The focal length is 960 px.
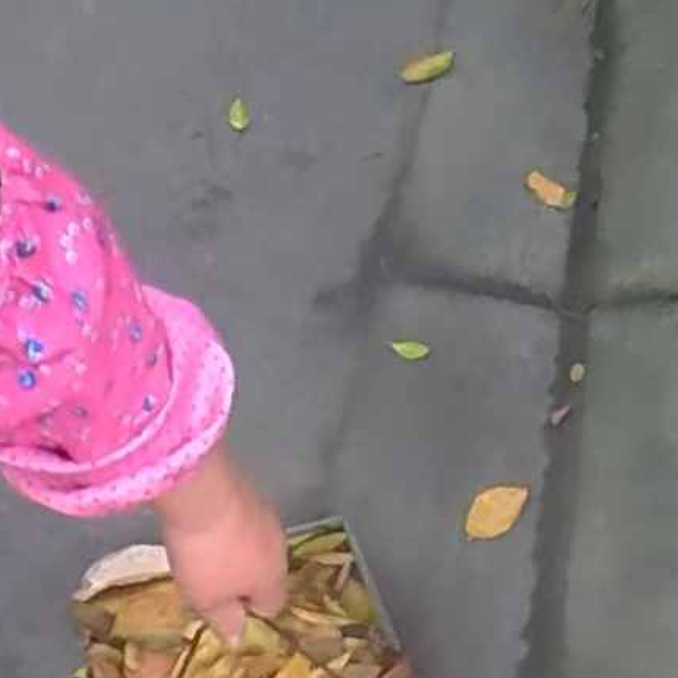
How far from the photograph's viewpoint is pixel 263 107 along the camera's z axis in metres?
1.608

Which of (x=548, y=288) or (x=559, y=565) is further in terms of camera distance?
(x=548, y=288)

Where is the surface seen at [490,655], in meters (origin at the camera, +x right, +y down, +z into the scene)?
(0.177, 0.371, 1.088)

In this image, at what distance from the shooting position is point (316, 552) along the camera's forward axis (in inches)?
40.98

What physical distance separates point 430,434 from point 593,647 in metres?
0.342

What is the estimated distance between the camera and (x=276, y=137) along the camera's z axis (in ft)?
5.134

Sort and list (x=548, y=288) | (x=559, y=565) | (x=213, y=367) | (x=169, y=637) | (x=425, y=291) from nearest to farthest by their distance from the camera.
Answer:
(x=213, y=367) < (x=169, y=637) < (x=559, y=565) < (x=425, y=291) < (x=548, y=288)

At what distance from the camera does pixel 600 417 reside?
1.276m

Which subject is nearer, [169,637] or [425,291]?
[169,637]

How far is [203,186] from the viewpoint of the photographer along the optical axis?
1498mm

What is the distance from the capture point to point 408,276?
4.500ft

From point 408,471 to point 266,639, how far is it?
339 millimetres

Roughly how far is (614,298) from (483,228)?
23.7cm

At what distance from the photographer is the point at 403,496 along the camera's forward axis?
1.204m

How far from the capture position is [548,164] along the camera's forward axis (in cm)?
154.9

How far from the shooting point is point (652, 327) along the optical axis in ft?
4.300

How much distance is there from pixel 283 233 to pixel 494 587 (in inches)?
24.45

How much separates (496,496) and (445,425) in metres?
0.120

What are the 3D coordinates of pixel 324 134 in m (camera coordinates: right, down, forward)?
(-0.021, -0.327, 1.579)

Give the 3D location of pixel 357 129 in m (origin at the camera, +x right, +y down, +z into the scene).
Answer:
(0.033, -0.340, 1.600)

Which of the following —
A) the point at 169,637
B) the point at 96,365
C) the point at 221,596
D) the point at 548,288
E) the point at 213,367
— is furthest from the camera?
the point at 548,288

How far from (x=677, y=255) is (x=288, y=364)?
62.1 centimetres

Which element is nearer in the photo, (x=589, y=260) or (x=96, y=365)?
(x=96, y=365)
